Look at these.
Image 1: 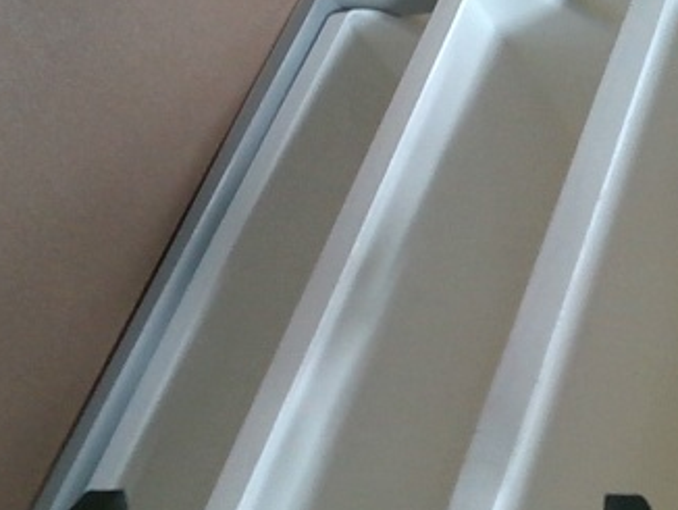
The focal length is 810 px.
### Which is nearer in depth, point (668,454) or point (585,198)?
point (585,198)

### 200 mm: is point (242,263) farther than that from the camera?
yep

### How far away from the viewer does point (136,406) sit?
274 mm

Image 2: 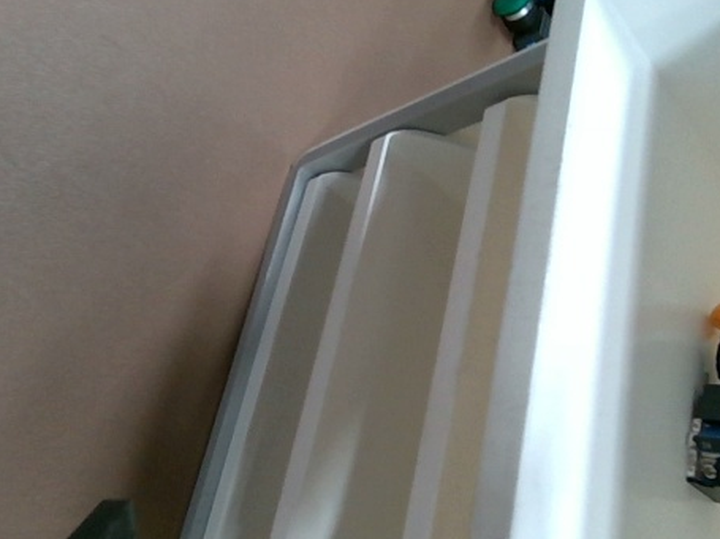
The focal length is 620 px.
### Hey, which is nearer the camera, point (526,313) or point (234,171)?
point (526,313)

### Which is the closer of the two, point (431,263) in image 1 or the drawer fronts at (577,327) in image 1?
the drawer fronts at (577,327) in image 1

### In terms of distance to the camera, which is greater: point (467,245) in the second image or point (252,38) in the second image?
point (252,38) in the second image

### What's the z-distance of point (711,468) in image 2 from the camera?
211 mm

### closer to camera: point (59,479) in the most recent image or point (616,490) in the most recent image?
point (616,490) in the most recent image

